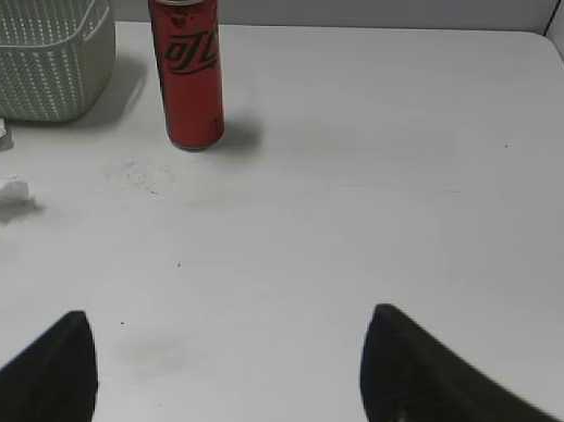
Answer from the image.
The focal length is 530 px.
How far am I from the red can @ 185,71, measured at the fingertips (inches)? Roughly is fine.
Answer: Approximately 15 inches
